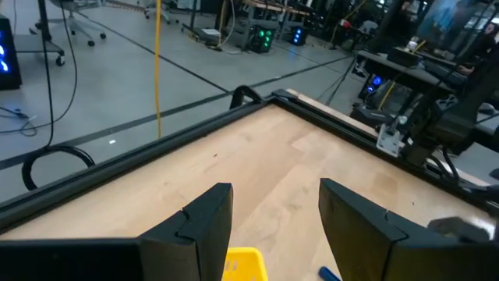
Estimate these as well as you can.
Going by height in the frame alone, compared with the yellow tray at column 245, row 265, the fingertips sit higher.
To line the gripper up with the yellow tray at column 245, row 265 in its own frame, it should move 1.6 cm left and 12.0 cm down.
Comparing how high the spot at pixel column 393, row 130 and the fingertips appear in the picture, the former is higher.
